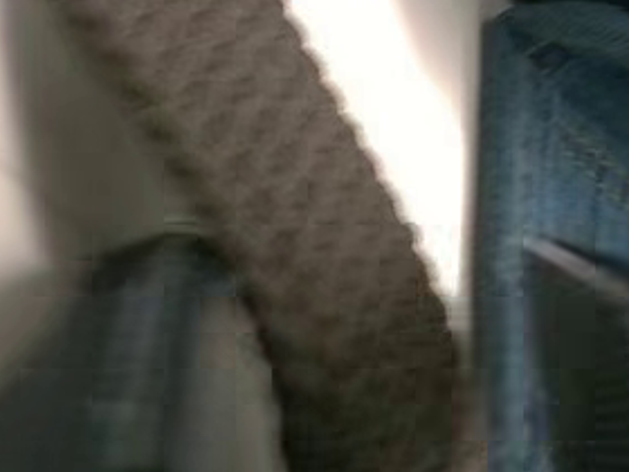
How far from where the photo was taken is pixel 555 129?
0.150 metres

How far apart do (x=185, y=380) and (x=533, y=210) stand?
0.084m

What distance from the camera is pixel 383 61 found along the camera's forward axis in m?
0.131

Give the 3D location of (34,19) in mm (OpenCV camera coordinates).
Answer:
(-28, -22, 88)

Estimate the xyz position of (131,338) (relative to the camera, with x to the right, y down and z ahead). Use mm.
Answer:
(-15, 8, 70)

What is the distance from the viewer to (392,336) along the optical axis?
89mm

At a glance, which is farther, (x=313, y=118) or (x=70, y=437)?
(x=313, y=118)

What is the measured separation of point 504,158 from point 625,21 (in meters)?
0.030

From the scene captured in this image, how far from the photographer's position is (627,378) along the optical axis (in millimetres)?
71

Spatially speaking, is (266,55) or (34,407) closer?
(34,407)

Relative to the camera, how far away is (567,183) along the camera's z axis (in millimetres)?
149

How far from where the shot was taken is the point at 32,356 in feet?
0.241

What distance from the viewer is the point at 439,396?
0.089 meters

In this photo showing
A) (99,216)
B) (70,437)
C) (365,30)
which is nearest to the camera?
(70,437)

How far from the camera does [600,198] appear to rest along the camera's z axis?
155mm

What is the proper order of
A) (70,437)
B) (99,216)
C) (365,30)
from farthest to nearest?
(365,30), (99,216), (70,437)

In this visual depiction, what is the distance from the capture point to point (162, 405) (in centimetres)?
6.3

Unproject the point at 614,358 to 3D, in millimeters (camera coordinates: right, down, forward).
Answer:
(25, 10, 74)

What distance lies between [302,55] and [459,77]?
2.17 inches

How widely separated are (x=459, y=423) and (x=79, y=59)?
0.053 metres

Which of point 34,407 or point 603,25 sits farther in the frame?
point 603,25
